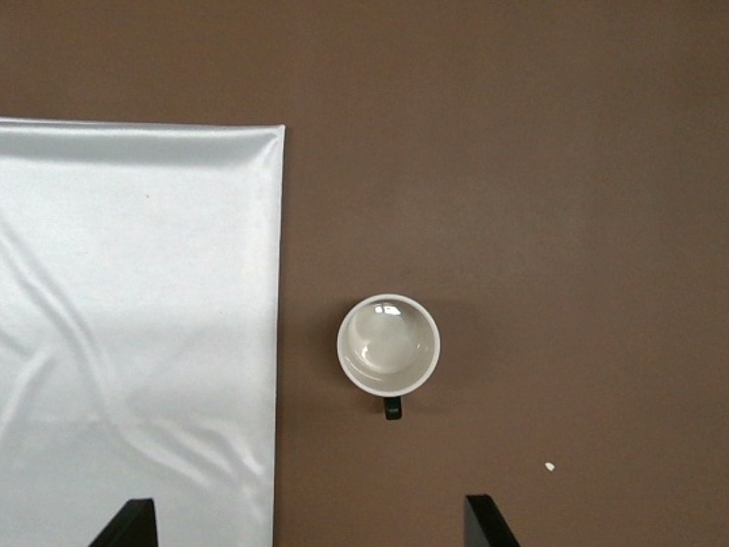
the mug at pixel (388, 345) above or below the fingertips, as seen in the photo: above
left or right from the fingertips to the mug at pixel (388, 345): right
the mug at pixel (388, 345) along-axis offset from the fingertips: 15.9 inches
